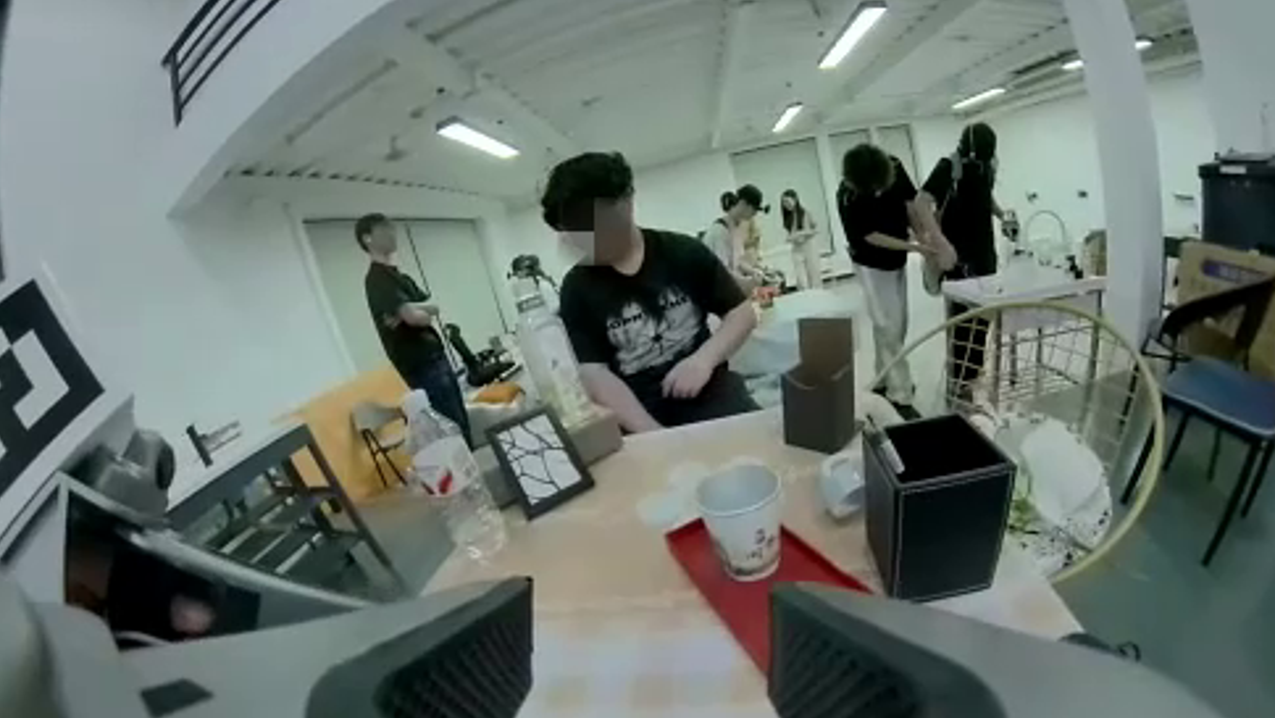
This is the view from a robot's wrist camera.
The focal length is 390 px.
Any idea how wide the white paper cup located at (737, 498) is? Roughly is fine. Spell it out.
sixty millimetres

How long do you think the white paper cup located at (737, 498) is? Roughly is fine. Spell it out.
ninety-nine millimetres

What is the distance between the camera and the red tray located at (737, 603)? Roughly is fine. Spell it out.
three hundred six millimetres

